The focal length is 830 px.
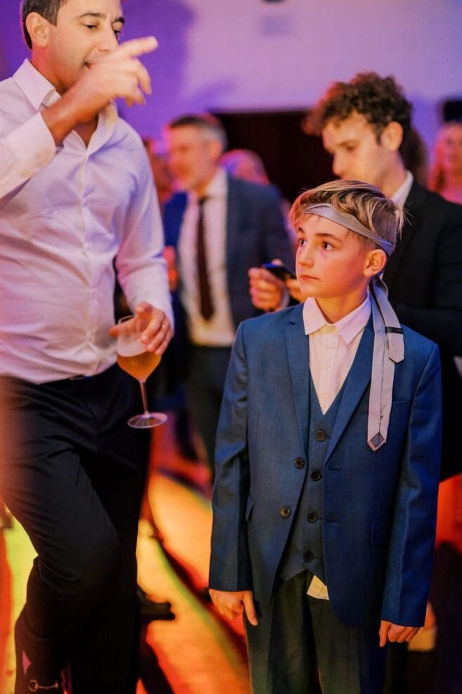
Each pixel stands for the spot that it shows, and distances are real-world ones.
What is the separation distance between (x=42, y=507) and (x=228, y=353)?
7.05ft

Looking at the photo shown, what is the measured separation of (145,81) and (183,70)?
18.4 feet

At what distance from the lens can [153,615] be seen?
308 centimetres

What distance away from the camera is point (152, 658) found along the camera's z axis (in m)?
2.76

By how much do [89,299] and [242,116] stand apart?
5.78 meters

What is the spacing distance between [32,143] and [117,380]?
79 cm

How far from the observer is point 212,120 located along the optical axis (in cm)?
460

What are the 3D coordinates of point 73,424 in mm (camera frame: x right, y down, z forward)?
(-417, 206, 2201)

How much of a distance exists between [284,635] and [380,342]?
2.46ft

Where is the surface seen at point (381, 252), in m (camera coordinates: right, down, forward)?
(0.35, -0.22, 1.93)

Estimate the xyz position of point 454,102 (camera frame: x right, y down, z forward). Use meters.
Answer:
(1.96, -2.14, 7.29)

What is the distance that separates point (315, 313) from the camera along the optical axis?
1.96 m

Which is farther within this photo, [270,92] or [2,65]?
[270,92]

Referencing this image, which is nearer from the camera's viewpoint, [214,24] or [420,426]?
[420,426]

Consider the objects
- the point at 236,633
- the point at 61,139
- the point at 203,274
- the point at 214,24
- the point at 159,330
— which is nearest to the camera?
the point at 61,139

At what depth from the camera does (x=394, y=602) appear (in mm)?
1907

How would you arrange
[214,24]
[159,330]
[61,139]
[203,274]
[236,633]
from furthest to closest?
[214,24] > [203,274] > [236,633] > [159,330] > [61,139]

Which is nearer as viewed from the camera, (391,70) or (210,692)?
(210,692)

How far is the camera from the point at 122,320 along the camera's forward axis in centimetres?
236

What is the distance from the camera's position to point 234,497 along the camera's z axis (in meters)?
1.98

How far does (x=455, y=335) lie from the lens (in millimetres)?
2375

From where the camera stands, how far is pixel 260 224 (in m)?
4.08

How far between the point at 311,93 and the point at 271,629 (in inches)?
245
